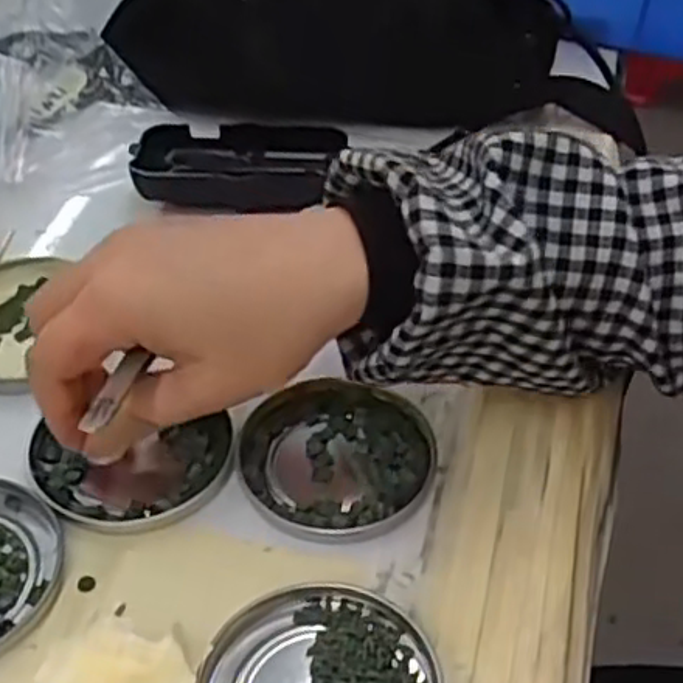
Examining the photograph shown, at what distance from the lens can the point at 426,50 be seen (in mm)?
549

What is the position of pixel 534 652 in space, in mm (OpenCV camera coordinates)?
(69, 110, 308)

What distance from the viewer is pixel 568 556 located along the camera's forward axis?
13.39 inches

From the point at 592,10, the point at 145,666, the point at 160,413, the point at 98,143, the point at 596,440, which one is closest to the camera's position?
the point at 145,666

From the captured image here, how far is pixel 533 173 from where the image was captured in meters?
0.336

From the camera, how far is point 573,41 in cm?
57.3

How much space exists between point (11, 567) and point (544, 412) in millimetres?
218

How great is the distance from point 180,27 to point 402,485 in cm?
34.0

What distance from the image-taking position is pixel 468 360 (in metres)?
0.354

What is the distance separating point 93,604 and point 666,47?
20.58 inches

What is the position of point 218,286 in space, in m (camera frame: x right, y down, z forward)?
(-0.042, -0.018, 0.323)

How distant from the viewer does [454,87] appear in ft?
1.848

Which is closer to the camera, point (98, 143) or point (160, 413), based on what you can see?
point (160, 413)

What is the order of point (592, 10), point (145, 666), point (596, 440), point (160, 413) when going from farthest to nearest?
1. point (592, 10)
2. point (596, 440)
3. point (160, 413)
4. point (145, 666)

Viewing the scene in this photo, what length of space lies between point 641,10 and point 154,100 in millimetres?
313

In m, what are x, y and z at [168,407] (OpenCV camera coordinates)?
(-0.063, 0.025, 0.341)

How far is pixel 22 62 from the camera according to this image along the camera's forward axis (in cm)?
57.4

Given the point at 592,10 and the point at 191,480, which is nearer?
the point at 191,480

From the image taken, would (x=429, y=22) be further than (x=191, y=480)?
Yes

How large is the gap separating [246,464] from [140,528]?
4.8cm

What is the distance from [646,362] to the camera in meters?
0.355

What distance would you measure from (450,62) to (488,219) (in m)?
0.261

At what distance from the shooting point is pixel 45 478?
364mm
